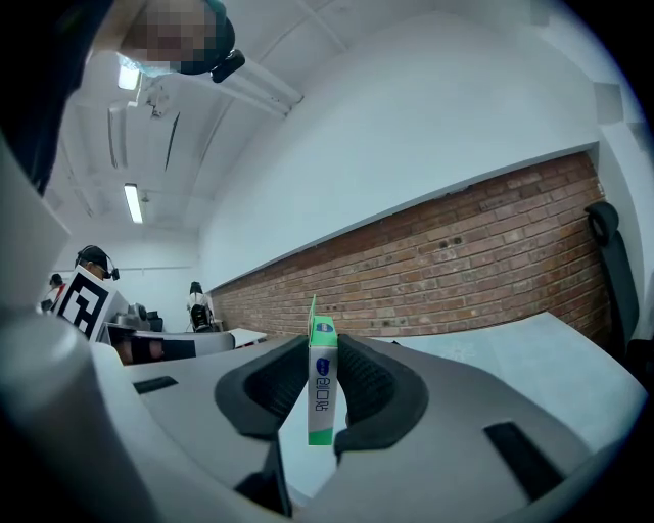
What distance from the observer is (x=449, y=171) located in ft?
1.626

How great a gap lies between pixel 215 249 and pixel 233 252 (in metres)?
0.893

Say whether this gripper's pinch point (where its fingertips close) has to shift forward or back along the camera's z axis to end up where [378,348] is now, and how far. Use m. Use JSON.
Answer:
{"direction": "back", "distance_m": 0.024}

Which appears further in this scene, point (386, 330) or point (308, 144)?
point (308, 144)

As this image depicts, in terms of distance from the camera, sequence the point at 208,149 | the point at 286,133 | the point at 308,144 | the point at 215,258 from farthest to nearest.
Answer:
the point at 215,258 → the point at 208,149 → the point at 286,133 → the point at 308,144

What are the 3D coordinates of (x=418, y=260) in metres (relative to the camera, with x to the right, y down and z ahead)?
(0.458, 0.007, 0.711)

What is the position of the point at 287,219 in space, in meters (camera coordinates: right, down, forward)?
(-0.286, -0.295, 1.087)

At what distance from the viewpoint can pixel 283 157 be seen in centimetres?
113.1

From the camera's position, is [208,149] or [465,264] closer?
[465,264]

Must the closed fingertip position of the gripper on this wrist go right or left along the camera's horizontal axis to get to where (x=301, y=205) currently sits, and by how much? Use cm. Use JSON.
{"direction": "left", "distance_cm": 16.1}

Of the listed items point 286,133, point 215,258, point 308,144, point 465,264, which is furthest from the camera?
point 215,258

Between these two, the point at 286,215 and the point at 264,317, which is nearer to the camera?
the point at 286,215

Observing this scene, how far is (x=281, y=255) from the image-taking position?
45.48 inches

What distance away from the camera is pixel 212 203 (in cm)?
249.5

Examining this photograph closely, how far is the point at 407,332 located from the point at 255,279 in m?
1.546

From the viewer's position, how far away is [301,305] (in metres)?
1.208

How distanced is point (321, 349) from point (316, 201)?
3.040 feet

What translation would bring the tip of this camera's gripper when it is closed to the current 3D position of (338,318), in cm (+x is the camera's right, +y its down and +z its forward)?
(8.5, 34.0, 89.1)

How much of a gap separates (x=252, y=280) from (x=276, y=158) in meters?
1.308

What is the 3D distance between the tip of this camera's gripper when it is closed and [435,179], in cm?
74.7

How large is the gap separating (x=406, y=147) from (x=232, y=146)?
2137 millimetres

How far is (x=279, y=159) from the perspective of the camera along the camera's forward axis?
1164mm

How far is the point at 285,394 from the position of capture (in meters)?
0.073

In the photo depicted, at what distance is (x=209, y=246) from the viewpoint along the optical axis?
2.477m

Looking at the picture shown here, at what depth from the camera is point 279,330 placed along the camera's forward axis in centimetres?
140.3

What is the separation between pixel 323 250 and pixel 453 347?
2.989ft

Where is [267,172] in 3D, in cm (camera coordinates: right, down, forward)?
(-55.5, -81.4, 127.5)
